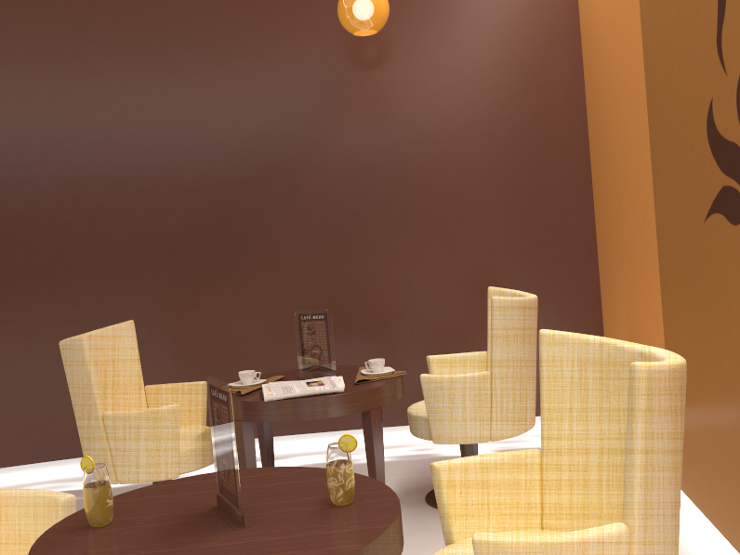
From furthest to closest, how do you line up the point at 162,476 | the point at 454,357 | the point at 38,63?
the point at 38,63, the point at 454,357, the point at 162,476

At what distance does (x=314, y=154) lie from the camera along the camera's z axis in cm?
529

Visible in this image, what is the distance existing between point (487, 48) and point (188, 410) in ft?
9.46

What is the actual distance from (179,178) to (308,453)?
1937mm

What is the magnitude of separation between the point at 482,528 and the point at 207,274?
11.0 ft

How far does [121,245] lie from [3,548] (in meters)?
3.06

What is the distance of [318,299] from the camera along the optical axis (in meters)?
5.34

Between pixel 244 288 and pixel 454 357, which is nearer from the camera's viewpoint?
pixel 454 357

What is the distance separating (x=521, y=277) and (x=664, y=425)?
11.7 ft

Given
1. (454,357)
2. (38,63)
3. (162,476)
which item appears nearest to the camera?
(162,476)

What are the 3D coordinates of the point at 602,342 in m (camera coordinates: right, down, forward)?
(0.63, 0.18, 2.25)

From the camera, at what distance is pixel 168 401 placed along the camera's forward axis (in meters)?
4.21

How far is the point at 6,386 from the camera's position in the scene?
5.16 m

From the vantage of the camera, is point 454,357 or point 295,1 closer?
point 454,357

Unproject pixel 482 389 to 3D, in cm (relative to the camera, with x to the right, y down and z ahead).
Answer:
(51, 51, 374)

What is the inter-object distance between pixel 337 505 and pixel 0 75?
422cm

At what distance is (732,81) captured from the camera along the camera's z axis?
2.60m

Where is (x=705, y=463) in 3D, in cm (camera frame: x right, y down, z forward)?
(132, 73, 325)

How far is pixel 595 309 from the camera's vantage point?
523cm

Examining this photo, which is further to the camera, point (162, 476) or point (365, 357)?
point (365, 357)

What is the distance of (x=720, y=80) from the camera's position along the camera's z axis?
106 inches

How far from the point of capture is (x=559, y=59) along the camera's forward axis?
5175 millimetres

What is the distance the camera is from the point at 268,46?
207 inches
